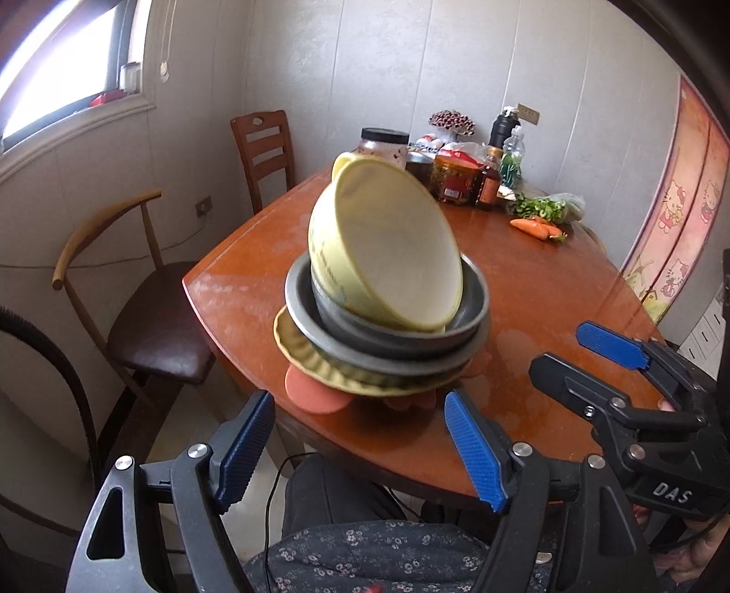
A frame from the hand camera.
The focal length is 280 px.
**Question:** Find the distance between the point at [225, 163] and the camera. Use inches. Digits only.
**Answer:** 44.2

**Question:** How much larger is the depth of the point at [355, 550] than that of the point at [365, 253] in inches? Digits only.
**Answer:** 3.1

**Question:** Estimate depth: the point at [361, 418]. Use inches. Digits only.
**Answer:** 7.7

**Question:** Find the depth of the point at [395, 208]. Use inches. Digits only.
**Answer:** 6.8

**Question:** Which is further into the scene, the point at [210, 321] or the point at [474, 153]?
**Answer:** point at [474, 153]

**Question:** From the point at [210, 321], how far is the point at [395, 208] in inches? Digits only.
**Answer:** 7.8

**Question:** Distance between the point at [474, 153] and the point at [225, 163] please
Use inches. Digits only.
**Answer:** 45.0

